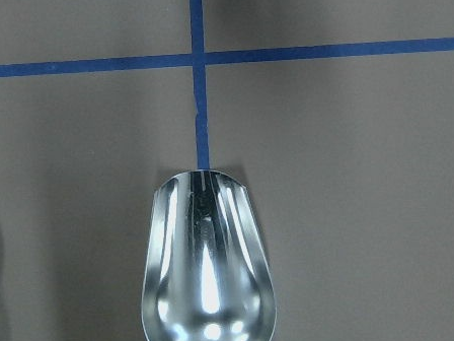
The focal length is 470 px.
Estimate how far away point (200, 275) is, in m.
0.352
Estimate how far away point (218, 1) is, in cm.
38.0
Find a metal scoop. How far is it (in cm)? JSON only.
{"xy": [209, 304], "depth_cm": 34.7}
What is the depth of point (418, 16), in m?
0.373
